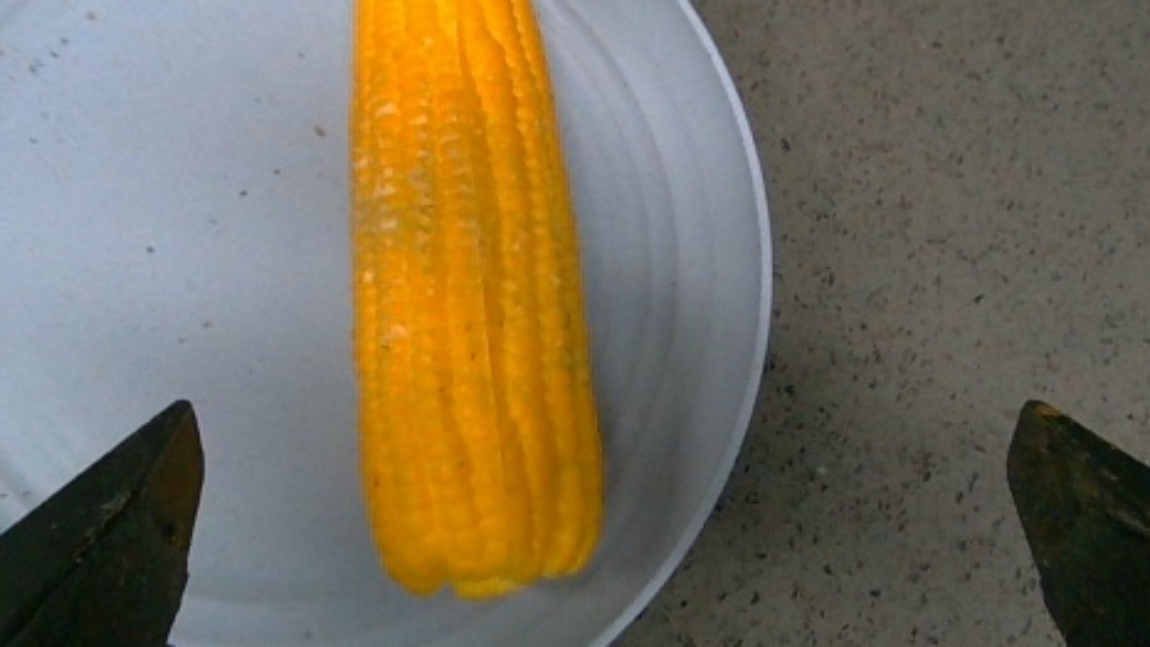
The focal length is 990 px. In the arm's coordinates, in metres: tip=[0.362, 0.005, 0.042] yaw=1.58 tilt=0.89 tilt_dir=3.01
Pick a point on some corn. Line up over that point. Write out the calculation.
Corn: at (470, 329)
Spot straight below the gripper: (462, 489)
Error right in the image ≈ 0.000 m
Error up in the image ≈ 0.030 m
Image right, in the arm's axes = (cos(yaw), sin(yaw)) = (cos(1.58), sin(1.58)) = (-0.009, 1.000)
Image up, in the arm's axes = (-sin(yaw), cos(yaw)) = (-1.000, -0.009)
Move = error right · image right + error up · image up = 0.000 · (-0.009, 1.000) + 0.030 · (-1.000, -0.009) = (-0.030, 0.000) m
Goal = tip + move = (0.362, 0.005) + (-0.030, 0.000) = (0.332, 0.005) m
Distance to move = √((-0.030)² + 0.000²) = 0.030 m
Lined up before moving (within 0.02 m)? 0.030 ≥ 0.02, so no
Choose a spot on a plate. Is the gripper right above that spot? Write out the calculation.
Plate: at (30, 196)
Spot straight below the gripper: (462, 489)
Error right in the image ≈ -0.096 m
Error up in the image ≈ 0.066 m
Image right, in the arm's axes = (cos(yaw), sin(yaw)) = (cos(1.58), sin(1.58)) = (-0.009, 1.000)
Image up, in the arm's axes = (-sin(yaw), cos(yaw)) = (-1.000, -0.009)
Move = error right · image right + error up · image up = -0.096 · (-0.009, 1.000) + 0.066 · (-1.000, -0.009) = (-0.065, -0.097) m
Goal = tip + move = (0.362, 0.005) + (-0.065, -0.097) = (0.297, -0.092) m
Distance to move = √((-0.065)² + (-0.097)²) = 0.117 m
Lined up (within 0.02 m)? 0.117 ≥ 0.02, so no
